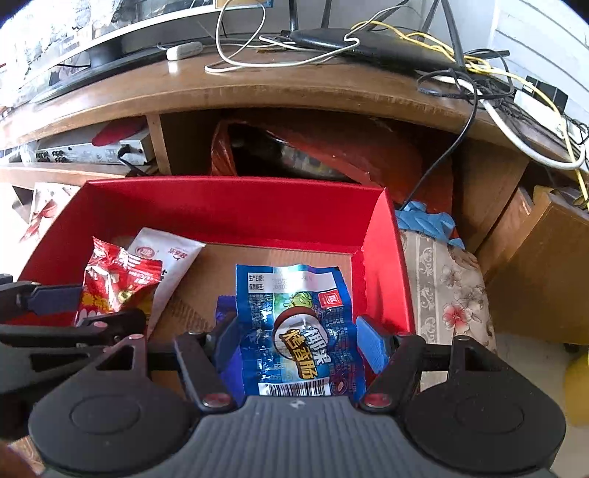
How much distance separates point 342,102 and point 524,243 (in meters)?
0.222

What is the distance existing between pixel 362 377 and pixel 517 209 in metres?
0.296

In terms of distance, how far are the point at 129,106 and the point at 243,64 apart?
0.113 meters

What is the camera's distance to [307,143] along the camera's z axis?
28.9cm

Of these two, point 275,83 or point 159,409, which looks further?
point 275,83

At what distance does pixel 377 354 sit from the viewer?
101mm

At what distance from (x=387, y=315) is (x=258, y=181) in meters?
0.130

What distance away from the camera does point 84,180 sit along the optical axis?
25.8cm

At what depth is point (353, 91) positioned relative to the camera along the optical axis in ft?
0.595

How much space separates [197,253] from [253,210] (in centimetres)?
6.2

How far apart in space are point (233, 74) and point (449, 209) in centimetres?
33.0

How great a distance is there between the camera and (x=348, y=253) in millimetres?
237

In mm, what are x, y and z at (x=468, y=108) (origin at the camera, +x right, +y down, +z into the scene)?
(151, -130, 181)

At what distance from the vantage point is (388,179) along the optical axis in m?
0.295

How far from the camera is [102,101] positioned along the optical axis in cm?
20.2

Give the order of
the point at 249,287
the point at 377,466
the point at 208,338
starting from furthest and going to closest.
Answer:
the point at 249,287
the point at 208,338
the point at 377,466

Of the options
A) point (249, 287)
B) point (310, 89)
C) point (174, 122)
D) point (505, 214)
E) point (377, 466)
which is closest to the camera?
point (377, 466)

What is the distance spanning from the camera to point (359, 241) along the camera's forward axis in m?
0.235

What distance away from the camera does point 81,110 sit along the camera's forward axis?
7.61 inches

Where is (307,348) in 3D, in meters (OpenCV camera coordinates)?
(0.005, 0.046, 0.129)

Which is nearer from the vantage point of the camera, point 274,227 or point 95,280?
point 95,280

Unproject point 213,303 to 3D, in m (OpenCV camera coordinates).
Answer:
(-0.065, 0.038, 0.206)

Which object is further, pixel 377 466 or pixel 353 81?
pixel 353 81
